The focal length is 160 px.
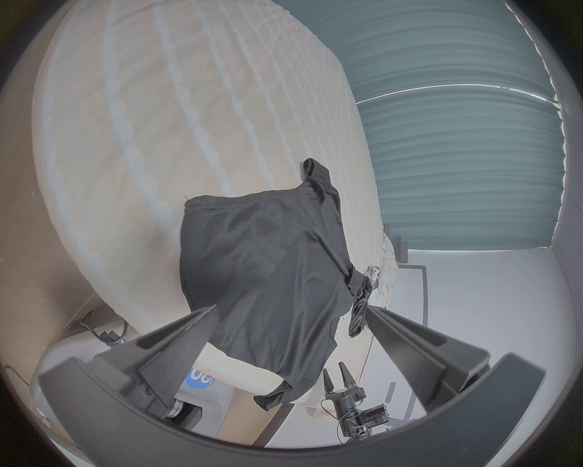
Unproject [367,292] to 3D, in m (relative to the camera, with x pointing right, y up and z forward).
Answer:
(0.323, -0.246, 0.597)

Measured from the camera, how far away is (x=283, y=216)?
241 mm

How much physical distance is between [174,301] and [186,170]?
5.16 inches

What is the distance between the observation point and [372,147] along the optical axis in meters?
1.284

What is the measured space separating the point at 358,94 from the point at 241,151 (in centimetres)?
155.9

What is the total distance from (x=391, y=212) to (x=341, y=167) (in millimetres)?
1457

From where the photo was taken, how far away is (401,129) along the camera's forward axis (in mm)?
1051

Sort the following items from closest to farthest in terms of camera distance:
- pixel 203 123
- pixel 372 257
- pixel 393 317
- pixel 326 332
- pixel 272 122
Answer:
1. pixel 393 317
2. pixel 203 123
3. pixel 272 122
4. pixel 326 332
5. pixel 372 257

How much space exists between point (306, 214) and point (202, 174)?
0.190m

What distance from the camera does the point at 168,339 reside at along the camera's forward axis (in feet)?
0.154

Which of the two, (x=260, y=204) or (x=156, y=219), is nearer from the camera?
(x=156, y=219)

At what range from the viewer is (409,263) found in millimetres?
1496

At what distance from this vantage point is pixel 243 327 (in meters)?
0.179

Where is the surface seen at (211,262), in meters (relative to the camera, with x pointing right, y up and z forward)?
(-0.081, -0.029, 0.148)

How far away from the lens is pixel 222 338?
0.506ft

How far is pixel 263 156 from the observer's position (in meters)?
0.220

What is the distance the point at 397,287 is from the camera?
1300 mm

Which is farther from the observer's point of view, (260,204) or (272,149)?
(272,149)

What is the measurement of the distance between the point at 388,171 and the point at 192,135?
168.5cm

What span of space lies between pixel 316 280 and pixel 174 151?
12.80 inches

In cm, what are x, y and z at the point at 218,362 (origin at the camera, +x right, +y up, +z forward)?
(-9.2, -16.3, 15.4)

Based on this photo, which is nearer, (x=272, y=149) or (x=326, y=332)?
(x=272, y=149)

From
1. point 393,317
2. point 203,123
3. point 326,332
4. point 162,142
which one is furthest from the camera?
point 326,332
